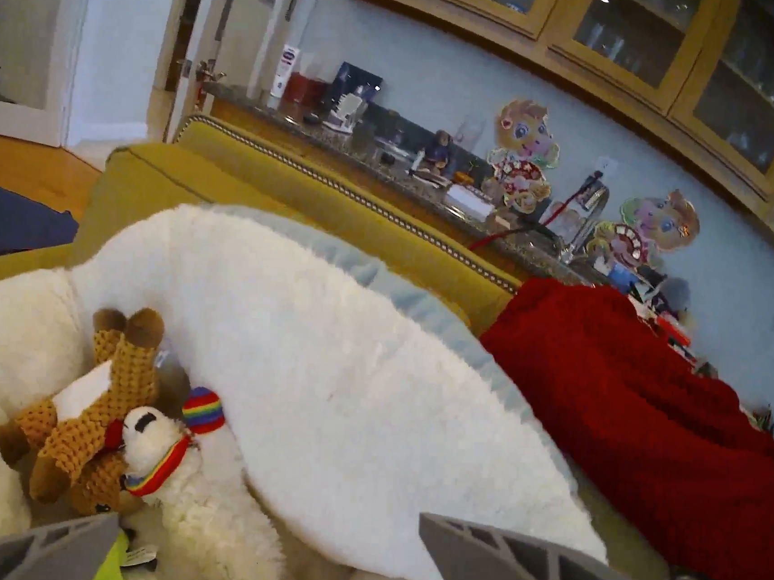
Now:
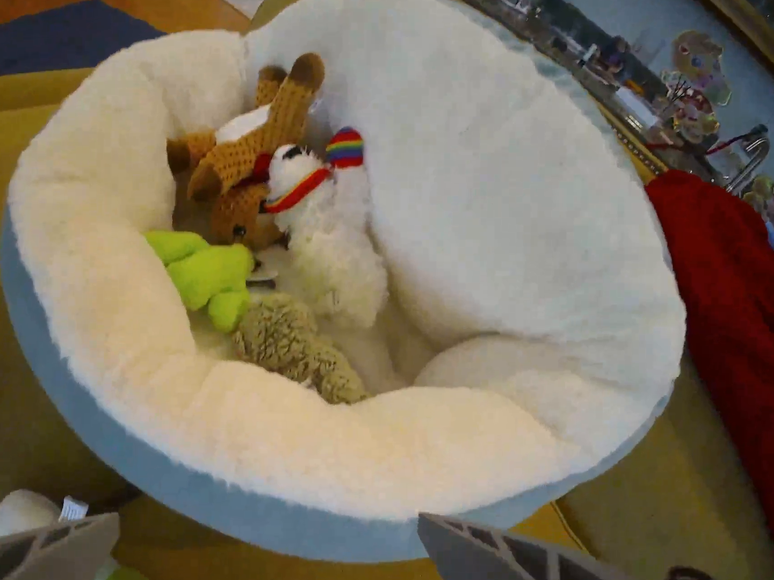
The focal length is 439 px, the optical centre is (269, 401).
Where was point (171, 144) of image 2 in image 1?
[2, 431]
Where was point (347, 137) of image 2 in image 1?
[202, 400]
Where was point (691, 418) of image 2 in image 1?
[609, 540]
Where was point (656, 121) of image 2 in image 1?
[490, 209]
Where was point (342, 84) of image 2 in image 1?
[186, 334]
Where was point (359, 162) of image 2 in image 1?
[222, 423]
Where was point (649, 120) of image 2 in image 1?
[483, 210]
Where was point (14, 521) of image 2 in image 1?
out of view
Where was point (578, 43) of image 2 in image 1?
[403, 149]
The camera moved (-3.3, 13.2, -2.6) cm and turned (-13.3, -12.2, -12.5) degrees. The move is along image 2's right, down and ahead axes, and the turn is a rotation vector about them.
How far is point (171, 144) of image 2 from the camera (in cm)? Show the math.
In image 1: (2, 431)
Lens distortion: too large to triangulate
Estimated depth: about 35.3 cm
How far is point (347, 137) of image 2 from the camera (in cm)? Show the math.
In image 1: (202, 400)
Lens distortion: too large to triangulate
Estimated depth: about 32.9 cm
